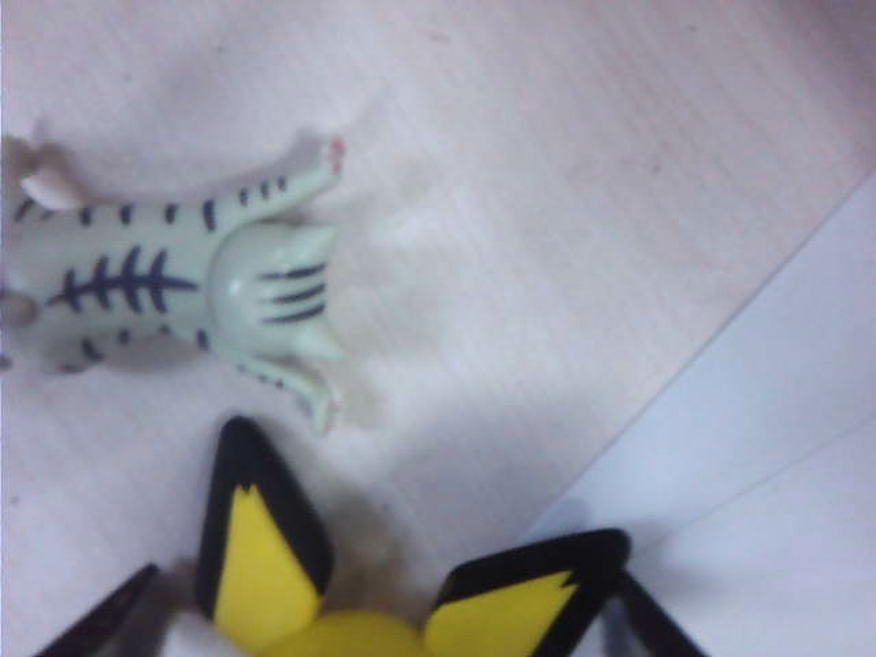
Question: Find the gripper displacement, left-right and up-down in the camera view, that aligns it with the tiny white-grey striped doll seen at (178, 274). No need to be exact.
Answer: left 0.03 m, then up 0.04 m

